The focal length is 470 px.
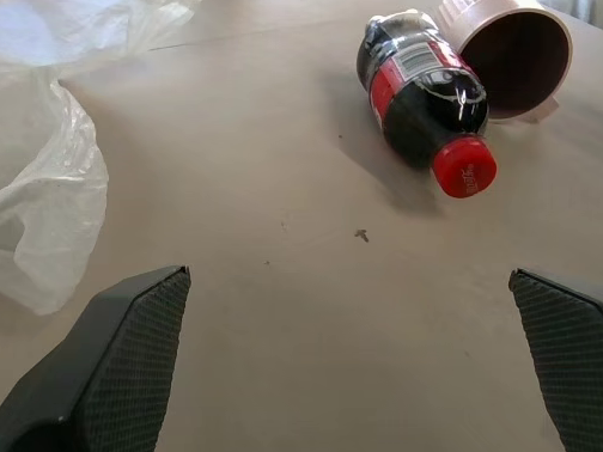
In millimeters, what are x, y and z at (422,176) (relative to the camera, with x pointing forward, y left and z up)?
(266, -67, 27)

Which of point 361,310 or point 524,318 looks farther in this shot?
point 361,310

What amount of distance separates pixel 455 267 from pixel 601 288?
0.135m

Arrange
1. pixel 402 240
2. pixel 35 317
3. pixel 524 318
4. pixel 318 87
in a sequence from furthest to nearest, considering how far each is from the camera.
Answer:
1. pixel 318 87
2. pixel 402 240
3. pixel 35 317
4. pixel 524 318

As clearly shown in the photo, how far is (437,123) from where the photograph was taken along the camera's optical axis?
246mm

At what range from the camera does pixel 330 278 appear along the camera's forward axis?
0.637ft

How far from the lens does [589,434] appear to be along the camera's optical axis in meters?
0.074

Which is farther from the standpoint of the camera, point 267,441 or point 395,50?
point 395,50

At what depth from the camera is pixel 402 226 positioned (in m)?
0.229

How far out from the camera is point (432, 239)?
0.227 meters

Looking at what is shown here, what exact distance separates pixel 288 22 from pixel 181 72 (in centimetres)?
14.9

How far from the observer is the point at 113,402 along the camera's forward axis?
0.064 m

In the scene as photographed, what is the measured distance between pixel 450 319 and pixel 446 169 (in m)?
0.081

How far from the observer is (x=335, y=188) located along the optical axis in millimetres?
241

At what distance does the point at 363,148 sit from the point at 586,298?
0.206 metres

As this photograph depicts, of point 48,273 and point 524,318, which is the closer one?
point 524,318

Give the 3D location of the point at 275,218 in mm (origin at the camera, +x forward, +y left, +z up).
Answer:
(215, 12, 3)

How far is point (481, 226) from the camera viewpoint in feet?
0.793

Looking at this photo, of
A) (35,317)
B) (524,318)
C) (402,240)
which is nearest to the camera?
(524,318)

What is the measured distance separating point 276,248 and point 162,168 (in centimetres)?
6.9

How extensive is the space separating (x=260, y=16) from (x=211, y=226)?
10.45 inches

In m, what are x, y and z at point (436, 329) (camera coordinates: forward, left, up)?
(0.183, -0.052, -0.040)

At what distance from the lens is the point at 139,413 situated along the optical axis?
0.072 m
